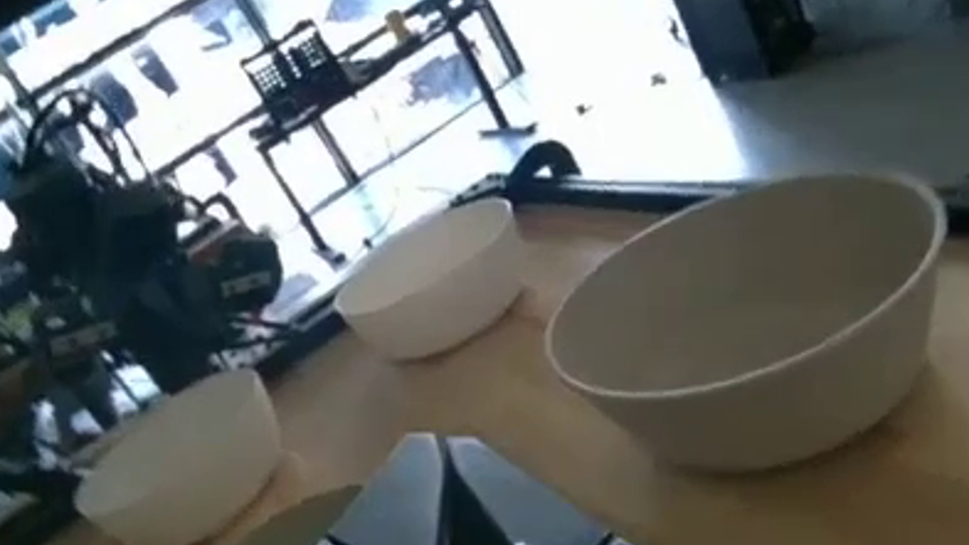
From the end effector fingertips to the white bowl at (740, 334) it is 35.7 centimetres.
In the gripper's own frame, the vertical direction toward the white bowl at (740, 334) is down.
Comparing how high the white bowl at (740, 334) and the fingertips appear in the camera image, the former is higher.
